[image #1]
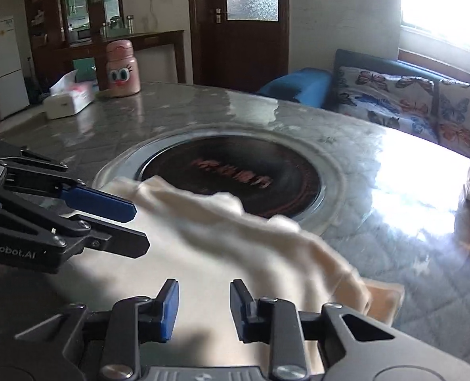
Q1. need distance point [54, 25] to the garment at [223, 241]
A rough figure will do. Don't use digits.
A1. Four hundred sixty-four centimetres

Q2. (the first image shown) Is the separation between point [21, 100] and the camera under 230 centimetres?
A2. No

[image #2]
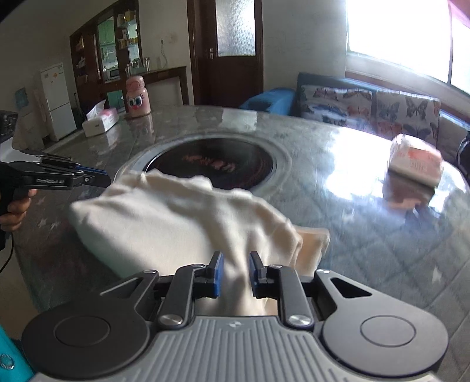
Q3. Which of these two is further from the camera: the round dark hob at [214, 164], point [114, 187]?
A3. The round dark hob at [214, 164]

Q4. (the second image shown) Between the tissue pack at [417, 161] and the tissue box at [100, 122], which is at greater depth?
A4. The tissue box

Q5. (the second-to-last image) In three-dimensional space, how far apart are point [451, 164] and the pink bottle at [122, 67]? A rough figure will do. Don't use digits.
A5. Seventy-seven centimetres

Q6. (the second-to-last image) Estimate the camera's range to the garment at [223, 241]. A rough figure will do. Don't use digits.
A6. Twenty-four centimetres

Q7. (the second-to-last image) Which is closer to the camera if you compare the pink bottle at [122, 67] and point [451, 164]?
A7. Point [451, 164]

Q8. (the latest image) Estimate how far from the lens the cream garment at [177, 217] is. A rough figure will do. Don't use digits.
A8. Twenty-four centimetres

